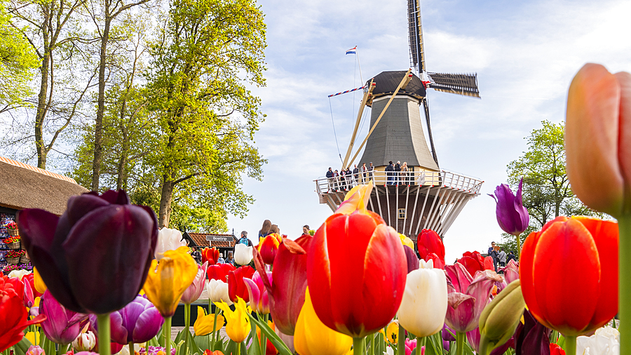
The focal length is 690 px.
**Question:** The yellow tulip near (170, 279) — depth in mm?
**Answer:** About 619 millimeters

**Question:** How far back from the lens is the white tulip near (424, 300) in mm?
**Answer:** About 558 millimeters

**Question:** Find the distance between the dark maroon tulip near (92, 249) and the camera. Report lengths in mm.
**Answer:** About 362 millimeters

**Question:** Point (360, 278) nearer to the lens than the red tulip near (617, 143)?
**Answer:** No

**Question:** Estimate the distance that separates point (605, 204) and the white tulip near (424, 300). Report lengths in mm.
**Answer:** About 260 millimeters

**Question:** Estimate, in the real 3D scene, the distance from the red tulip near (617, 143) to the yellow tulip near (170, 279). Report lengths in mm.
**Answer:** About 426 millimeters

